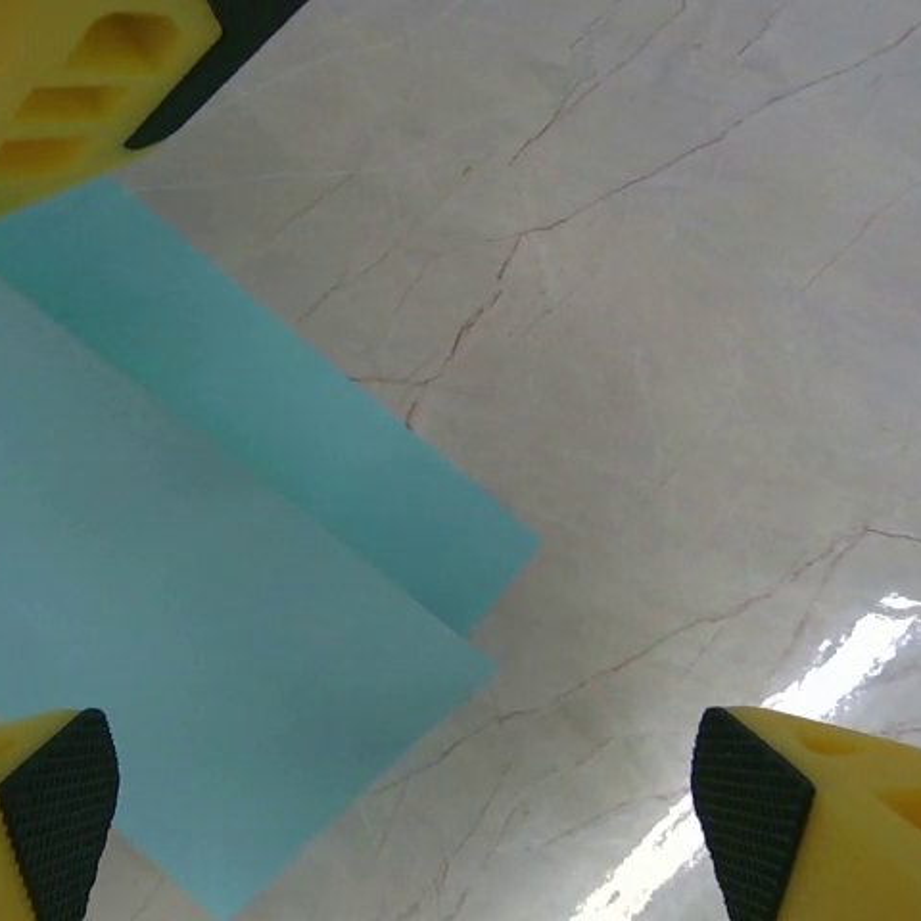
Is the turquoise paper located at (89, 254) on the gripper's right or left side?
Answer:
left
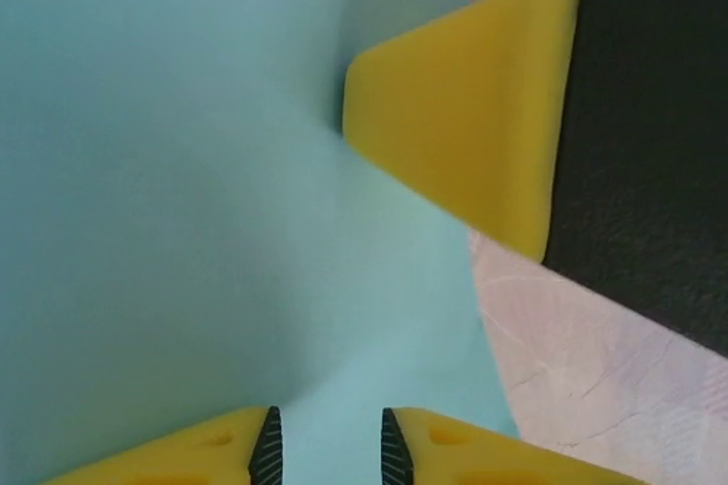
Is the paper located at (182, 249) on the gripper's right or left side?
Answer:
left
